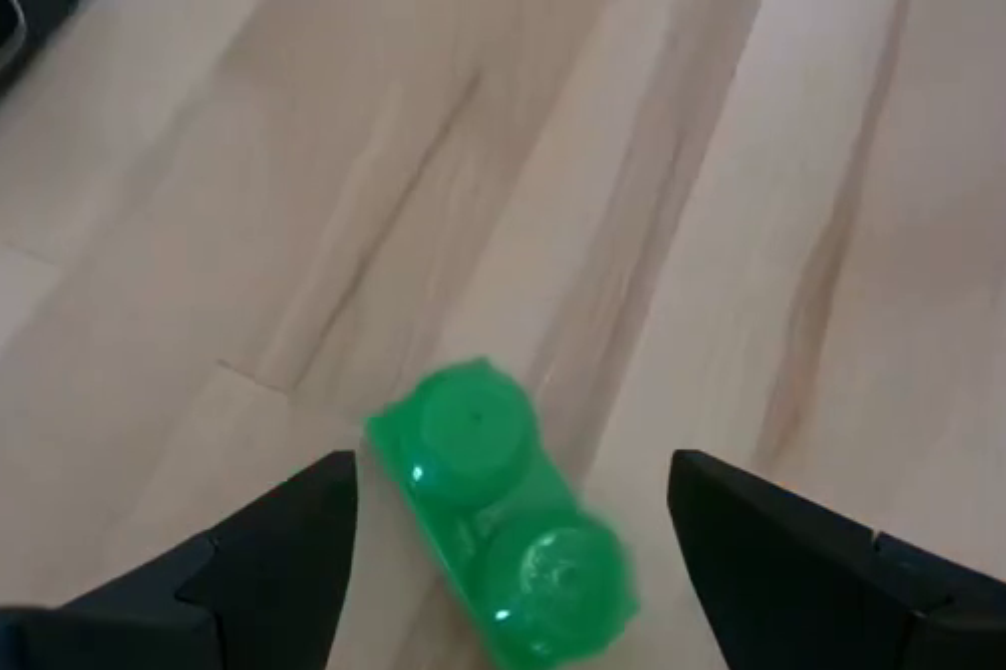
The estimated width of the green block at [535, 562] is 31 mm.
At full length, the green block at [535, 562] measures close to 61 mm.
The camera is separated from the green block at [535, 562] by 122 mm.
